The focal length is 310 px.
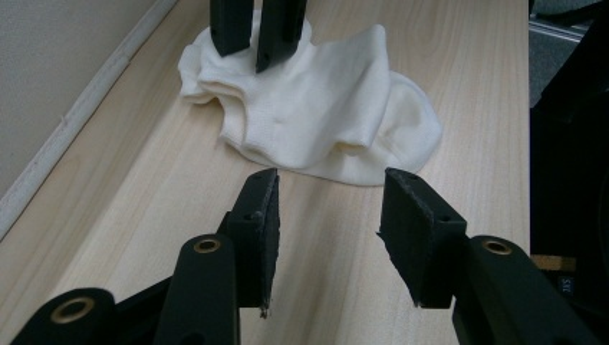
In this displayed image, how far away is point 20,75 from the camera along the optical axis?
13.5 cm

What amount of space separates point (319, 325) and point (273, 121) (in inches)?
4.15

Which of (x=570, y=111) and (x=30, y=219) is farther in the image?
(x=570, y=111)

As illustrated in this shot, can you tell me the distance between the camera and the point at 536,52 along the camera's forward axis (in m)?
0.916

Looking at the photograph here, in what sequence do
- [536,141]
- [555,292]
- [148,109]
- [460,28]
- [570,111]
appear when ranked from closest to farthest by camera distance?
[555,292]
[148,109]
[460,28]
[536,141]
[570,111]

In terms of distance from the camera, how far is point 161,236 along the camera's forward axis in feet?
0.491

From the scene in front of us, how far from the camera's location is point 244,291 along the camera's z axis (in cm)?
7.5

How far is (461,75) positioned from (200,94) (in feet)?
0.535

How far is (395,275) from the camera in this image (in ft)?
0.483

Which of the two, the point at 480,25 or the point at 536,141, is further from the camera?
the point at 536,141

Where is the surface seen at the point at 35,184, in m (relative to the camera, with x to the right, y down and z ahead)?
(-0.134, 0.006, 0.153)

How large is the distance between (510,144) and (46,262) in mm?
249

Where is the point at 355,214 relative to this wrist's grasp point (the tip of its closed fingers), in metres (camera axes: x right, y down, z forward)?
(0.016, 0.014, 0.045)

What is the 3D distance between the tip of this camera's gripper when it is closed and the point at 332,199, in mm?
49

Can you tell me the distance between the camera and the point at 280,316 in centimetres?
13.8

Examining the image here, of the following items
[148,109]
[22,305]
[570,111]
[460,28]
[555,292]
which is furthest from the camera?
[570,111]

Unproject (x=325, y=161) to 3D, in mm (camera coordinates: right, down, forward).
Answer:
(11, -6, 168)

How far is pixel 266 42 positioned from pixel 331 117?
5.0 centimetres

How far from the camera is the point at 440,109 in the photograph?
0.188m

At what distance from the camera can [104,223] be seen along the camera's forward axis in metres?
0.151

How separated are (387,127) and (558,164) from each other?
0.673 ft

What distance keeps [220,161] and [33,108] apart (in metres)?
0.088

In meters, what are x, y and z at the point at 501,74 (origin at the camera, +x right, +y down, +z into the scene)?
(0.130, -0.065, 0.203)

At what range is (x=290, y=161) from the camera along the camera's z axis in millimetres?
168

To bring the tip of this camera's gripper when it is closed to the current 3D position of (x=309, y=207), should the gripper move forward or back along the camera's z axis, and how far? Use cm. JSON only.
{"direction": "forward", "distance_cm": 4.6}

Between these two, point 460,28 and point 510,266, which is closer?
point 510,266

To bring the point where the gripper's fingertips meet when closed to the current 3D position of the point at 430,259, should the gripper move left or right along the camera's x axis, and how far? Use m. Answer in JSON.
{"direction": "right", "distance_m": 0.020}
